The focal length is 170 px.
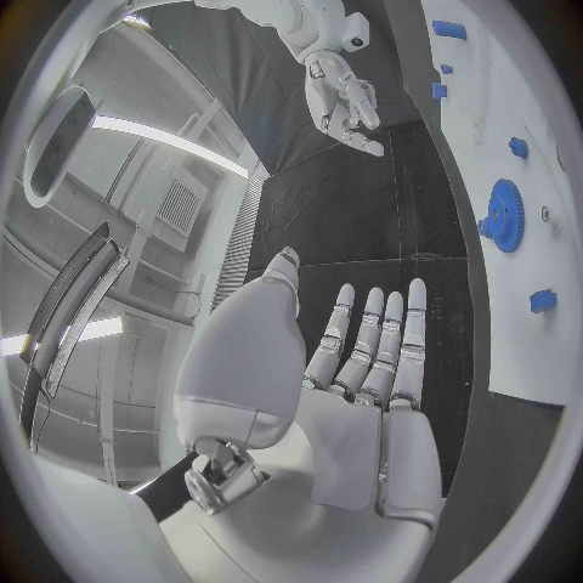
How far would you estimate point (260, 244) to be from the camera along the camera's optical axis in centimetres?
119.3

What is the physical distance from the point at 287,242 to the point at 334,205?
0.34 m

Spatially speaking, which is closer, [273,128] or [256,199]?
[273,128]

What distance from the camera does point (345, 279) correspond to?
2.354ft

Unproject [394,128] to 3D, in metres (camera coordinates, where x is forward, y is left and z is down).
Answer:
(0.679, -0.593, -0.787)

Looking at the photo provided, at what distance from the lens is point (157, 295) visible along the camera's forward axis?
182.8 centimetres

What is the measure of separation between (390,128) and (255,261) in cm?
116.9

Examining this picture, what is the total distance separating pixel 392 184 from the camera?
25.89 inches

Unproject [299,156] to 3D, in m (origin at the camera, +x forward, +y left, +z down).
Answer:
(1.111, -0.038, -0.857)

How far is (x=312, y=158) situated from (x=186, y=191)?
1733 mm

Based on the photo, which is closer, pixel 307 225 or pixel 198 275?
pixel 307 225

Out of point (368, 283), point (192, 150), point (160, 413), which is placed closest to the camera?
point (368, 283)

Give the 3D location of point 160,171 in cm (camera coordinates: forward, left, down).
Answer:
(133.2, 155.6, -113.2)

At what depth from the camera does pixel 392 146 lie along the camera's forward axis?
2.213ft

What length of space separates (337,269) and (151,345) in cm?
252.9

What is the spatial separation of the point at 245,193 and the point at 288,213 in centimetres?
84.8

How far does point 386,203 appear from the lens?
0.67 meters

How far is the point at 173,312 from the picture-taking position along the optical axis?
1.71m

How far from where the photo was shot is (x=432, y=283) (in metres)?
0.49

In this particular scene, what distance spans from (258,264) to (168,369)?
1.97 meters

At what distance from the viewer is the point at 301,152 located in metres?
1.09

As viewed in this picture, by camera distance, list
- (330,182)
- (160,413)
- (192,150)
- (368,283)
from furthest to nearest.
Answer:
1. (160,413)
2. (192,150)
3. (330,182)
4. (368,283)

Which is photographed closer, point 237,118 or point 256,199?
point 237,118
